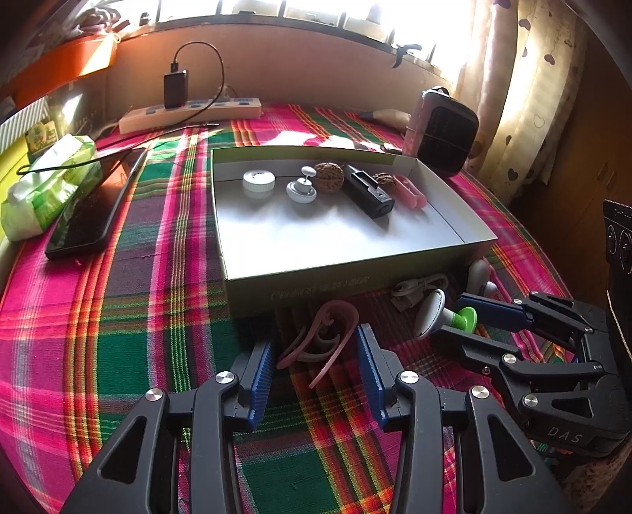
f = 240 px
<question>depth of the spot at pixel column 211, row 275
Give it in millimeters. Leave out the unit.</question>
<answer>142</answer>
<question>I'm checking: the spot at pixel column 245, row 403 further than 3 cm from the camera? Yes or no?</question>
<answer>yes</answer>
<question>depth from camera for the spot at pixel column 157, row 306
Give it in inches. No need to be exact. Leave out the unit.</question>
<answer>5</answer>
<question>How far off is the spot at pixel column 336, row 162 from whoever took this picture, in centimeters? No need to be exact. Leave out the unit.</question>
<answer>24</answer>
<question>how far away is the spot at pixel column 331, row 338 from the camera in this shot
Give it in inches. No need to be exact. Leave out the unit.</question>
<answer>5</answer>
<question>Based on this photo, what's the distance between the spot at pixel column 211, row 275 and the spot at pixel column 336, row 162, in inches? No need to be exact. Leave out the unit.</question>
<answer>7</answer>
